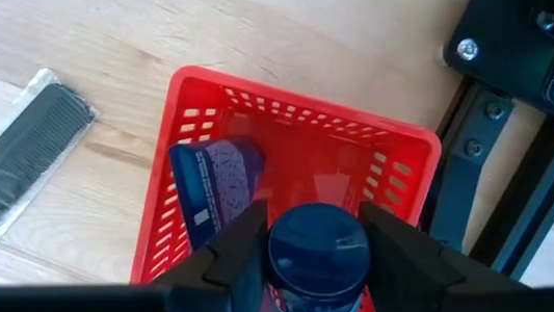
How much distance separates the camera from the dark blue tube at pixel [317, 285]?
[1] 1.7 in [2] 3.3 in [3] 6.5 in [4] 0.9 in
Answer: 2
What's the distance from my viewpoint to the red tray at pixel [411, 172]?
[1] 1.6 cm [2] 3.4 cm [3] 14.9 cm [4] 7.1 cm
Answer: 3
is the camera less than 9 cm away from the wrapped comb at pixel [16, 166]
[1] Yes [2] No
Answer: 2
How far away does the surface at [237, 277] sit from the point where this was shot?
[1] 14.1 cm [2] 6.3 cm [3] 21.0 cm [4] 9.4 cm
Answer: 2
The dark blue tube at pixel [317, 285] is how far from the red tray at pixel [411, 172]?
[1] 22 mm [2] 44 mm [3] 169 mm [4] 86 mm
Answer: 4
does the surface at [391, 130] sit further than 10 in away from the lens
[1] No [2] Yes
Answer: 1
